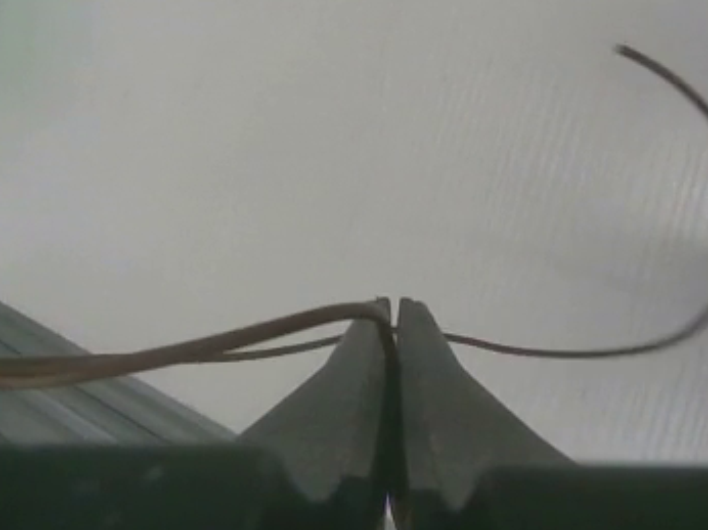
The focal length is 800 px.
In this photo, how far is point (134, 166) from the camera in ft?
1.430

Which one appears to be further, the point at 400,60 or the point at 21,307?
the point at 21,307

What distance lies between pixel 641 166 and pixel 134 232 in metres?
0.271

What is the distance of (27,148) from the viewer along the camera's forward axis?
1.591ft

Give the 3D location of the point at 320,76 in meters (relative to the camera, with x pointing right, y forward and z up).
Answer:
(-0.015, 0.366, 0.087)

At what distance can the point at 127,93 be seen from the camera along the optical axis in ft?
1.428

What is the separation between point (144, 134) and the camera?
0.430 metres

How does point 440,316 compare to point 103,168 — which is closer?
point 440,316

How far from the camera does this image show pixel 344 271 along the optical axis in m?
0.367

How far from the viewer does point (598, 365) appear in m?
0.306

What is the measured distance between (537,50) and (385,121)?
7.4 centimetres

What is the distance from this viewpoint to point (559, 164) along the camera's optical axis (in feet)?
1.012

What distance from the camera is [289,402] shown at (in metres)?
0.096

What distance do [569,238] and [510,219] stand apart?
2.6 cm

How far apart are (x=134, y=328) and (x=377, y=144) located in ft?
0.596

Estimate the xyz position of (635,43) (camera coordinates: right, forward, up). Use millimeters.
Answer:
(105, 290, 83)

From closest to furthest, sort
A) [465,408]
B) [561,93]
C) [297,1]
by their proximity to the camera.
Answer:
[465,408]
[561,93]
[297,1]

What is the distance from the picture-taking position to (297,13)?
0.371 meters

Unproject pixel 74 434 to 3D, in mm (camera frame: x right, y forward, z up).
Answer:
(-162, 477, -98)

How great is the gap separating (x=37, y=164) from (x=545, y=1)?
318 mm

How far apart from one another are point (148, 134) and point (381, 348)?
0.344 metres

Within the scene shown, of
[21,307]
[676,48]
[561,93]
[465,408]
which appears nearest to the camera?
[465,408]

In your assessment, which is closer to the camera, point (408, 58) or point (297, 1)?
point (408, 58)
